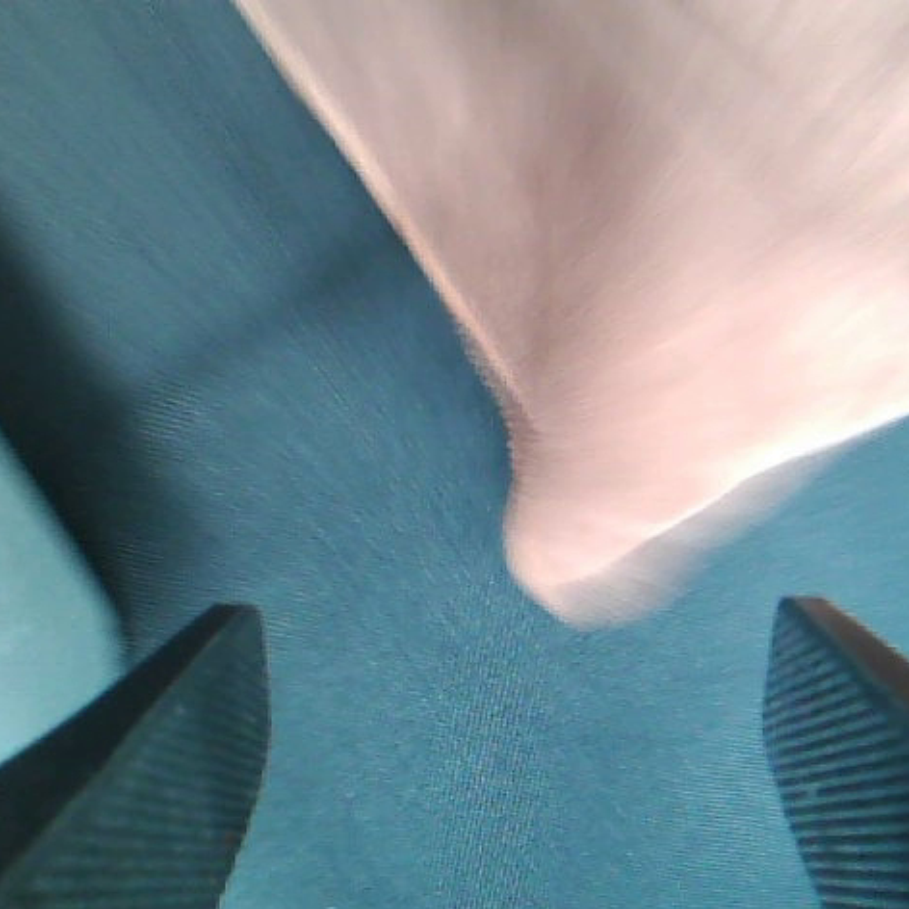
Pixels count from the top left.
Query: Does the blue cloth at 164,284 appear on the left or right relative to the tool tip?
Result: Left.
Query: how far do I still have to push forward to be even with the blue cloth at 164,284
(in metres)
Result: Approx. 0.177 metres.
